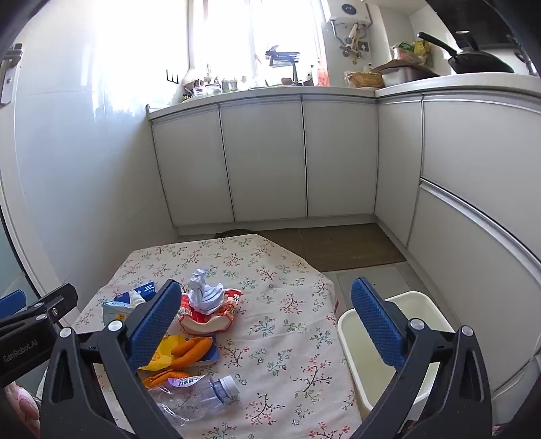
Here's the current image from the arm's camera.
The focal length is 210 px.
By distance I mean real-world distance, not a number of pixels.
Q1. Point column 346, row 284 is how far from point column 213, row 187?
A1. Straight-line distance, point column 213, row 187 to point column 346, row 284: 79 cm.

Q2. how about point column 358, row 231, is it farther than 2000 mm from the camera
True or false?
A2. False.

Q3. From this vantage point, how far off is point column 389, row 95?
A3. In this image, the depth of point column 389, row 95 is roughly 67 cm.

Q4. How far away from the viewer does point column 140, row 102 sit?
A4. The camera is separated from point column 140, row 102 by 80 cm.

